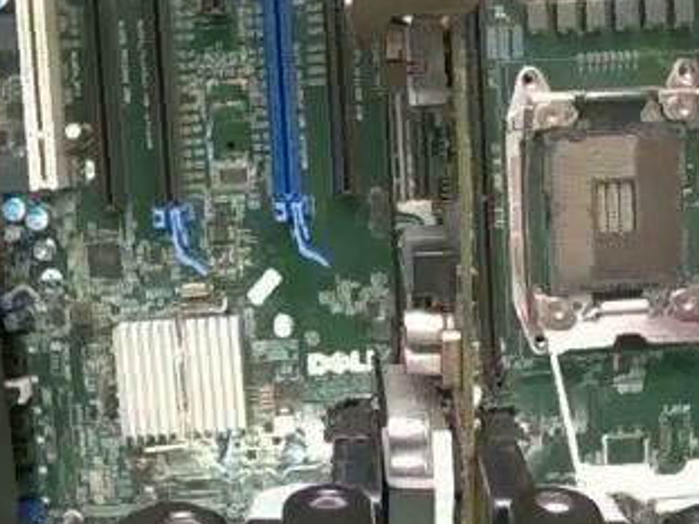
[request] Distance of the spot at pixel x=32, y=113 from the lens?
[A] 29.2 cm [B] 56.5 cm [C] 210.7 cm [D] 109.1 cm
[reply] A
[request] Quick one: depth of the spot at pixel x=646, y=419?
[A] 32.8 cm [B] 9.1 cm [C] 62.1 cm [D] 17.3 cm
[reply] A
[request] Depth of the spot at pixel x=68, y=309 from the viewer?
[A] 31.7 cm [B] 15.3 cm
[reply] A
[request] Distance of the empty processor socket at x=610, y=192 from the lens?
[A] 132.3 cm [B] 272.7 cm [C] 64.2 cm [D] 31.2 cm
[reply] D
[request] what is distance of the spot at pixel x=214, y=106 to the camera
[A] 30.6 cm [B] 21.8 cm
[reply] A
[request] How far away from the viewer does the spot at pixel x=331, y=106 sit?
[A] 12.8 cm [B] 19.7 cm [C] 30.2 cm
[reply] C
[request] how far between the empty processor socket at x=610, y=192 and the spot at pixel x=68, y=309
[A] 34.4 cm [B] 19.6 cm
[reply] B
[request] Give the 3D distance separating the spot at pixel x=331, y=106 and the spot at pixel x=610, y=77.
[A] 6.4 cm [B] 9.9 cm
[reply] B
